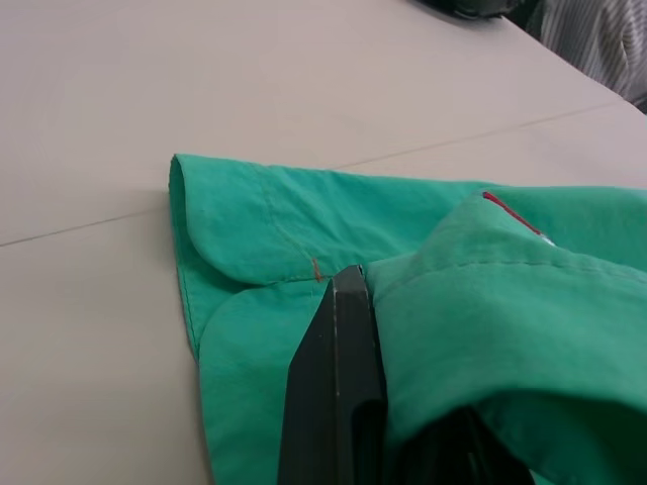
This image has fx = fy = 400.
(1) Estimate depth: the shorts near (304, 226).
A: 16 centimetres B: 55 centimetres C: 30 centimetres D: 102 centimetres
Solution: A
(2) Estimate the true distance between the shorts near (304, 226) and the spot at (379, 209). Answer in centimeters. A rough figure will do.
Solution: 4 centimetres.
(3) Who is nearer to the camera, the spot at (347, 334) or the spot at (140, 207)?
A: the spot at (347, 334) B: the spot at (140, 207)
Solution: A
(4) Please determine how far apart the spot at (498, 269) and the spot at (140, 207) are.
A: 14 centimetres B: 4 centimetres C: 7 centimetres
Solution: A
